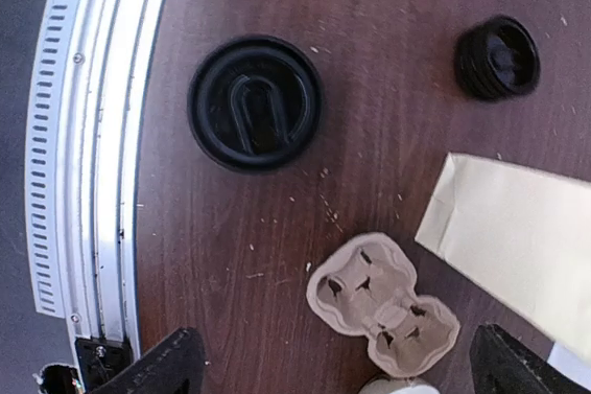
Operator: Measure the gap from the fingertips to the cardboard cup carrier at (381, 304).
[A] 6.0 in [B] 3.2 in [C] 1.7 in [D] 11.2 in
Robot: D
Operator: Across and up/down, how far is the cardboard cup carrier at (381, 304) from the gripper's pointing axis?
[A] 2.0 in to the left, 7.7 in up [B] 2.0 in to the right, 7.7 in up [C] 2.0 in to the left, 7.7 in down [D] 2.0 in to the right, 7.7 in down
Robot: D
